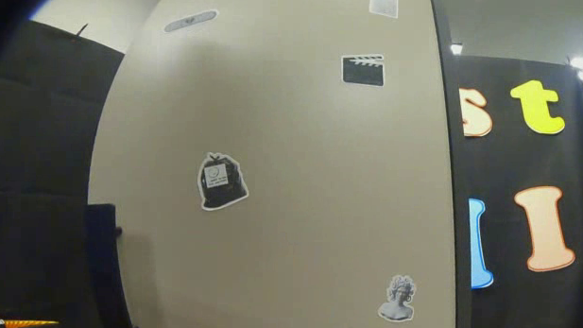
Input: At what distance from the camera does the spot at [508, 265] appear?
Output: From the lens, the spot at [508, 265] is about 69.1 centimeters away.
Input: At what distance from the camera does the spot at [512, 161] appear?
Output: From the lens, the spot at [512, 161] is about 85.4 centimeters away.
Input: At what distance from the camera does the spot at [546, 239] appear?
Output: From the lens, the spot at [546, 239] is about 67.3 centimeters away.
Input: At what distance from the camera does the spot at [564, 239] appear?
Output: From the lens, the spot at [564, 239] is about 64.4 centimeters away.
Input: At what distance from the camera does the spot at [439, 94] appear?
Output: From the lens, the spot at [439, 94] is about 30.0 centimeters away.
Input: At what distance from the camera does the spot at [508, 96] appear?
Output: From the lens, the spot at [508, 96] is about 99.6 centimeters away.
